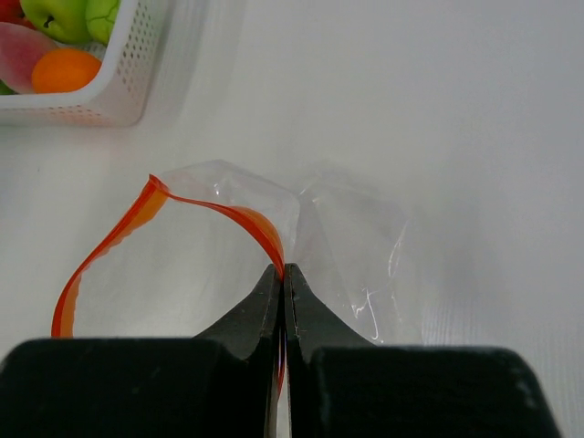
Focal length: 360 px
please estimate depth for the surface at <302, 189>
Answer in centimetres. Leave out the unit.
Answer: 35.8
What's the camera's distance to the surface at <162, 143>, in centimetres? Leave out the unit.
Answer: 40.2
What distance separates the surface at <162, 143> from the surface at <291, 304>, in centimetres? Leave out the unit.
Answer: 35.3
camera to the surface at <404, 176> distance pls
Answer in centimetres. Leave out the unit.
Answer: 34.4
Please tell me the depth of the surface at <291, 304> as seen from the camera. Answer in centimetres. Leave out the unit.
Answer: 10.0
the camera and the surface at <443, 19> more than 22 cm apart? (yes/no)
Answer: yes
